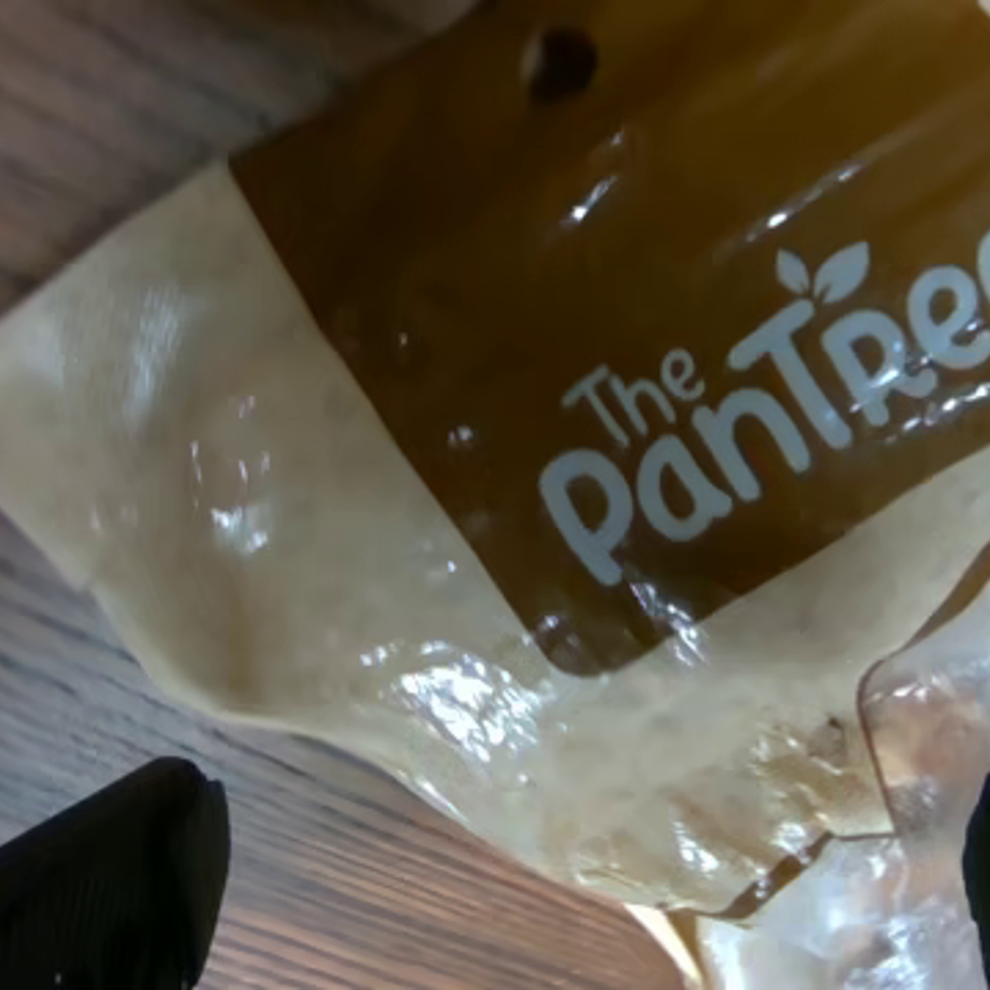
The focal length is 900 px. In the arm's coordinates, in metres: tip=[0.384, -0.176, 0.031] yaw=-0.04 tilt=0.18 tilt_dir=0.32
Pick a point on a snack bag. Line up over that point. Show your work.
Snack bag: at (655, 441)
Where the gripper would land: (531, 629)
Error right in the picture ≈ 0.008 m
Error up in the picture ≈ 0.039 m
Picture right, in the arm's axes = (cos(yaw), sin(yaw)) = (cos(-0.04), sin(-0.04)) = (0.999, -0.040)
Picture up, in the arm's axes = (-sin(yaw), cos(yaw)) = (0.040, 0.999)
Move = error right × picture right + error up × picture up = 0.008 × (0.999, -0.040) + 0.039 × (0.040, 0.999) = (0.010, 0.039) m
Goal = tip + move = (0.384, -0.176) + (0.010, 0.039) = (0.394, -0.137) m
Distance to move = √(0.010² + 0.039²) = 0.040 m
Already lined up (within 0.02 m)? 0.040 ≥ 0.02, so no
